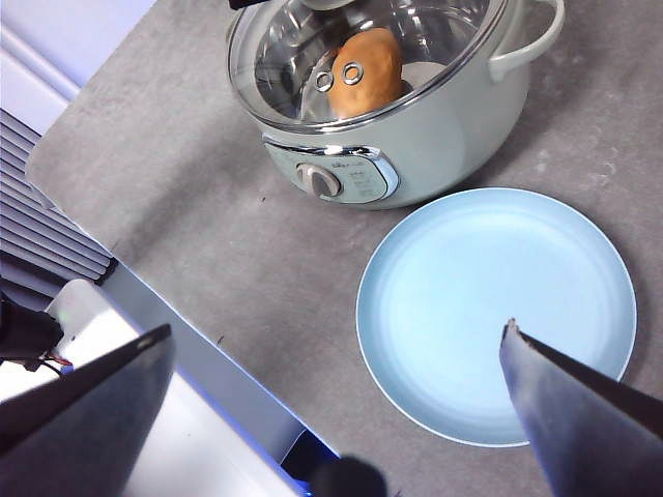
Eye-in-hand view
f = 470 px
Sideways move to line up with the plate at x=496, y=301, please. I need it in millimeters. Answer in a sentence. For the fingers to line up with the plate at x=496, y=301, the hand should shift 124 mm right.
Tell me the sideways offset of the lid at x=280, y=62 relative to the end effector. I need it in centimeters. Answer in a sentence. For the fingers to line up with the lid at x=280, y=62, the hand should shift 5.7 cm left.
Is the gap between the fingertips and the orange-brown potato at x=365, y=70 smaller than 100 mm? No
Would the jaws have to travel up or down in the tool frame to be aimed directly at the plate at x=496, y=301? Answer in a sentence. To aim directly at the plate at x=496, y=301, the end effector must shift, in its own frame, down.
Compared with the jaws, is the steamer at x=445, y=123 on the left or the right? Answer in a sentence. In the photo, the steamer at x=445, y=123 is found to the right of the gripper.
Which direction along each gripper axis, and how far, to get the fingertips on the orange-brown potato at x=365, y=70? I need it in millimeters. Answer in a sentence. The TCP reaches the orange-brown potato at x=365, y=70 after a tool-frame translation of 22 mm right, 68 mm up and 301 mm forward.
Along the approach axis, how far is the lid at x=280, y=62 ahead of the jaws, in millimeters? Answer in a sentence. Looking down the gripper's axis, the fingertips are behind the lid at x=280, y=62 by 373 mm.
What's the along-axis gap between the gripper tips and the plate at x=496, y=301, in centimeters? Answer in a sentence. Counting only the direction the gripper points, the plate at x=496, y=301 is ahead of the jaw tips by 21.3 cm.
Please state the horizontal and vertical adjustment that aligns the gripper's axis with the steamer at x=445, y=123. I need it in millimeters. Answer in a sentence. The sideways and vertical offset from the gripper's axis to the steamer at x=445, y=123 is 79 mm right and 33 mm up.
